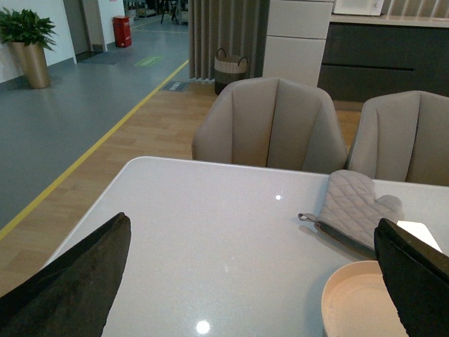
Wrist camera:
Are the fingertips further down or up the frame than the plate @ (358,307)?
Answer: up
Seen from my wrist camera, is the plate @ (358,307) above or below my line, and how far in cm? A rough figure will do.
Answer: down: 34
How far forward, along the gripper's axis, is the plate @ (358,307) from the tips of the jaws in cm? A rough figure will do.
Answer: 20
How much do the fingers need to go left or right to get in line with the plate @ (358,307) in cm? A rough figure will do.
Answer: right: 20
